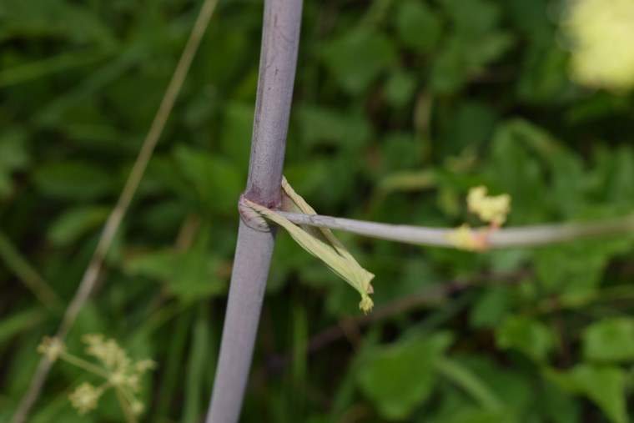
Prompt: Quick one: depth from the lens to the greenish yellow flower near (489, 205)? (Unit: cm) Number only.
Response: 25.6

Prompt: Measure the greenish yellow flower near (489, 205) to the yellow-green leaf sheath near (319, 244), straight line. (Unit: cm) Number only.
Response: 4.2

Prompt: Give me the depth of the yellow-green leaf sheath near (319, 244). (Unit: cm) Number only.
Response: 25.5

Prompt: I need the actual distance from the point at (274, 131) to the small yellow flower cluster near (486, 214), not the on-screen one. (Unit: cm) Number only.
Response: 5.4

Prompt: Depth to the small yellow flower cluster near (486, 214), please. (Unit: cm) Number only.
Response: 25.5

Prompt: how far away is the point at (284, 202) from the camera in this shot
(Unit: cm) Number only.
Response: 26.6

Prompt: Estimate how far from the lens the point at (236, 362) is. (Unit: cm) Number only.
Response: 29.5

